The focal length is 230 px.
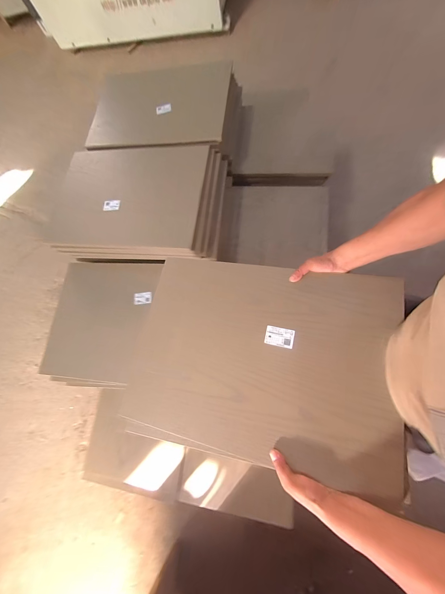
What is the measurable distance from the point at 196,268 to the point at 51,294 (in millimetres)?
1302

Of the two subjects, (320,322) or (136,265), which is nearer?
(320,322)

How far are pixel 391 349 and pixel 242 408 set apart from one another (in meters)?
0.30

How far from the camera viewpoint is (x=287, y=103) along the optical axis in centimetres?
132.9

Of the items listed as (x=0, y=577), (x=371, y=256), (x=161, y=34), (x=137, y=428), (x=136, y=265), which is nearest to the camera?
(x=371, y=256)

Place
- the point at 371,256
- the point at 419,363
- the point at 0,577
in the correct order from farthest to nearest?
the point at 0,577 > the point at 371,256 > the point at 419,363

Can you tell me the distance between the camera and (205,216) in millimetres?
874

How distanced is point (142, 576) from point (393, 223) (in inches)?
63.42

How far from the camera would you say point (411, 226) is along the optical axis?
393 mm

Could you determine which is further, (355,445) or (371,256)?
(371,256)

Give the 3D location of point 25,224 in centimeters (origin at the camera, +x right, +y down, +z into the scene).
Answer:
(-132.0, -48.5, 154.7)

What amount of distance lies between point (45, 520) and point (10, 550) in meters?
0.19

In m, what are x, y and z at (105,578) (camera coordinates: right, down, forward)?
(-0.515, 1.237, 1.018)

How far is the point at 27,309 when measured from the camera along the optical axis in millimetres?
1403

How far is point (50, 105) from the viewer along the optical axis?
1693 millimetres

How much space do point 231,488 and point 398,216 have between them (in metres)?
0.96

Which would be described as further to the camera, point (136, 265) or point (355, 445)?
point (136, 265)

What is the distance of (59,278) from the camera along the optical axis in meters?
1.46

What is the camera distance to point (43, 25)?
1.71 meters

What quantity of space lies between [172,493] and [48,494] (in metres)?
0.77

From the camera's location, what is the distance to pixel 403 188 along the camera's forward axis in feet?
4.76

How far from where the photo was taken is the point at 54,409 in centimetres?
124.8

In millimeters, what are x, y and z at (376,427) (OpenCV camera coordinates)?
(278, 235, 417)
